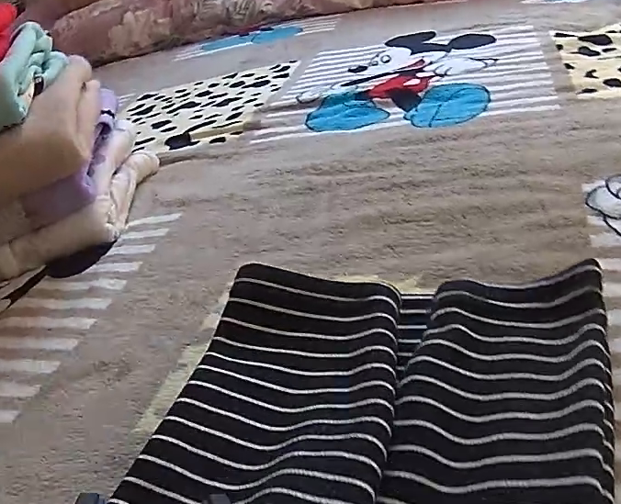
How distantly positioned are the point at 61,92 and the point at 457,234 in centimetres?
32.0

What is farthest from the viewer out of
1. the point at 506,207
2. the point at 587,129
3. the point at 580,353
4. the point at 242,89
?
the point at 242,89

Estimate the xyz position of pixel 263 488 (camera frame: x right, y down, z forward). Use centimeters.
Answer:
(-1.5, 8.5, 23.6)

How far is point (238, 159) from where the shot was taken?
24.56 inches

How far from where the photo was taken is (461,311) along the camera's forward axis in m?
0.312

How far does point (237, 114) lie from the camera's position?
75.5 cm

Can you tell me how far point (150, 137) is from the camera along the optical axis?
780 millimetres

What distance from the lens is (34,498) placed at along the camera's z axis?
0.946 feet

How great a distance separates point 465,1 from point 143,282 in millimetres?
826

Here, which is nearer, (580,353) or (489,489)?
(489,489)

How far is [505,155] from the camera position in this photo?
49.3 cm

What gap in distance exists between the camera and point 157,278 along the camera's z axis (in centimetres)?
45.2

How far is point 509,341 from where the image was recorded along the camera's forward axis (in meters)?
0.293

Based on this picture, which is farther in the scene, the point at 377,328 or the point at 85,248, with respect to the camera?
the point at 85,248

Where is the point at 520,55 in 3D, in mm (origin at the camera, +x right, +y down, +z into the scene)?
(240, -219, 719)

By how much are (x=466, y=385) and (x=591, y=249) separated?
0.488 ft

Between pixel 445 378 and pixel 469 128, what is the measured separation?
32.5cm

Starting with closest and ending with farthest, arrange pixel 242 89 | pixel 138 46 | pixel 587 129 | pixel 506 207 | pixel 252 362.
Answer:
pixel 252 362 → pixel 506 207 → pixel 587 129 → pixel 242 89 → pixel 138 46

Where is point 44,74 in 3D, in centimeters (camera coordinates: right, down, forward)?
(-22.5, -16.2, 55.8)

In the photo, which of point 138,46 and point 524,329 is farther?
point 138,46

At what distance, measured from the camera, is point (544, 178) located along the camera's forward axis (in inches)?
17.66

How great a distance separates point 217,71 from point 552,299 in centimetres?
80.1

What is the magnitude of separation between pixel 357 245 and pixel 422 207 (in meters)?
0.053
